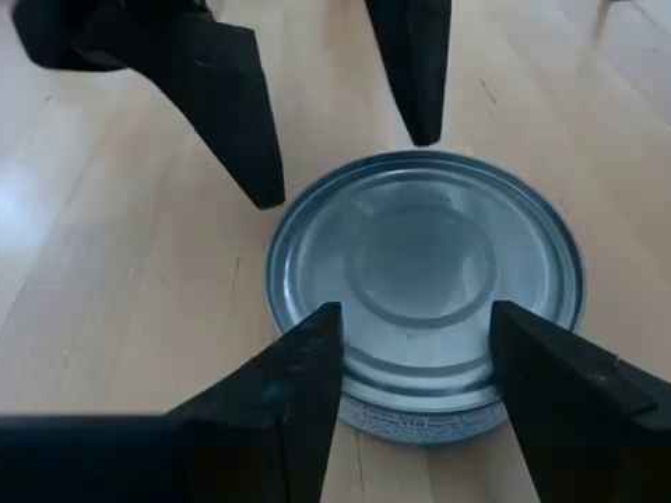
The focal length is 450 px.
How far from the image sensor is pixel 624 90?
0.633 ft

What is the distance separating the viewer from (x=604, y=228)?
0.482 ft

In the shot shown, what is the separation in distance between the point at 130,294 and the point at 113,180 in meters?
0.062

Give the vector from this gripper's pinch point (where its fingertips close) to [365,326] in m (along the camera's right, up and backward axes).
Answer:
(-0.011, -0.001, -0.012)

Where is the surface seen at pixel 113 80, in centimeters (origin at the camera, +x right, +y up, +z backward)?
(-11.5, 9.0, -24.5)

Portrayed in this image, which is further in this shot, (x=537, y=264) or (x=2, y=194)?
(x=2, y=194)

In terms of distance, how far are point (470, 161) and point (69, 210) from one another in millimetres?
153

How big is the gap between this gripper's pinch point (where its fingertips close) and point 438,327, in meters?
0.013

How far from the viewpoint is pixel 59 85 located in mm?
247

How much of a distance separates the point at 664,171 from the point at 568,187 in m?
0.038

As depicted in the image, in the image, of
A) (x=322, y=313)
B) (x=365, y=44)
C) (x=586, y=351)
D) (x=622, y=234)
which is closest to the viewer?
(x=586, y=351)

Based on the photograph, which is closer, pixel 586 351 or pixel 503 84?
pixel 586 351

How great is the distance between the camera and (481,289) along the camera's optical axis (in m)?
0.122

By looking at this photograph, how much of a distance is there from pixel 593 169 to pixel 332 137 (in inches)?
4.15

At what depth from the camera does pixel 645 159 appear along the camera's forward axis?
0.539 ft

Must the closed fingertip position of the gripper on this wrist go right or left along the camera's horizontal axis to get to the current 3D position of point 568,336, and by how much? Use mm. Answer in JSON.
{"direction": "right", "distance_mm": 23}

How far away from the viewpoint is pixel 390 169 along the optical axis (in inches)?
5.73

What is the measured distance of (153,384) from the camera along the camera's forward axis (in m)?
0.133

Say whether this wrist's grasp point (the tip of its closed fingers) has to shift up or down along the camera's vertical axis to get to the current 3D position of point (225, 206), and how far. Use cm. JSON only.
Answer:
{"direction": "up", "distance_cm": 3.6}

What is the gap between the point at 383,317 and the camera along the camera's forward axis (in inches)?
4.79

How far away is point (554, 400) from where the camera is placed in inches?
2.88

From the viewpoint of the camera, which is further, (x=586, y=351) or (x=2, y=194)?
(x=2, y=194)

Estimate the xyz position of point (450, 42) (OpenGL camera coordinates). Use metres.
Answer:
(0.061, 0.111, -0.235)

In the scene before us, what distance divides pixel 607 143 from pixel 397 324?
123 millimetres

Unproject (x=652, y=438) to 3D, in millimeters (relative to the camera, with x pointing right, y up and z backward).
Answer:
(37, -22, -50)

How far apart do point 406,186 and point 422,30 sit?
45 millimetres

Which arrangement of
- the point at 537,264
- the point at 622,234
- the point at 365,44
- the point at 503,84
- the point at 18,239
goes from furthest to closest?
1. the point at 365,44
2. the point at 503,84
3. the point at 18,239
4. the point at 622,234
5. the point at 537,264
